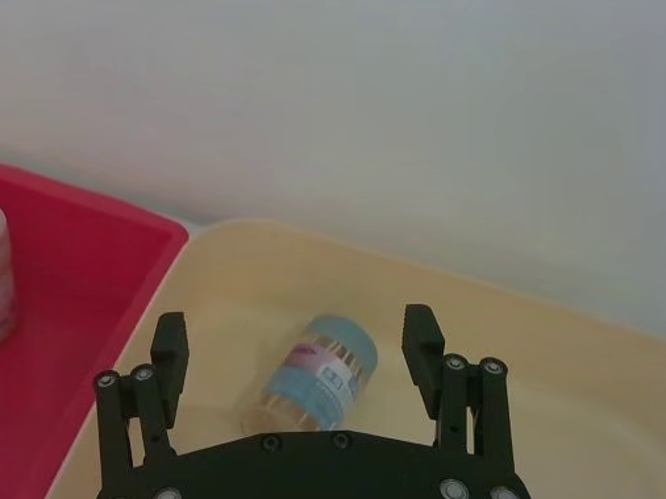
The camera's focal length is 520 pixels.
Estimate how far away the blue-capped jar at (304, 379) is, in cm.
29.1
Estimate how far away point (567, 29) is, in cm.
30.4
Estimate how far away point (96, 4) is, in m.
0.356
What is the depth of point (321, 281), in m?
0.351
